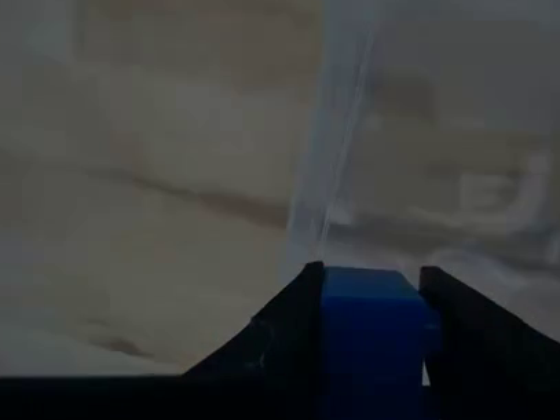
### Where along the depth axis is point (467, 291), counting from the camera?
approximately 0.086 m

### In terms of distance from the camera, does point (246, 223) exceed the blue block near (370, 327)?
yes

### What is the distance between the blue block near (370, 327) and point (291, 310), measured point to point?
approximately 0.015 m

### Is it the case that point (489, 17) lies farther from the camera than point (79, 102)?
no

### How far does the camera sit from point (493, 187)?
approximately 0.174 m

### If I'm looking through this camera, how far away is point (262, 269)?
approximately 0.208 m

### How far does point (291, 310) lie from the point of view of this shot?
approximately 0.079 m

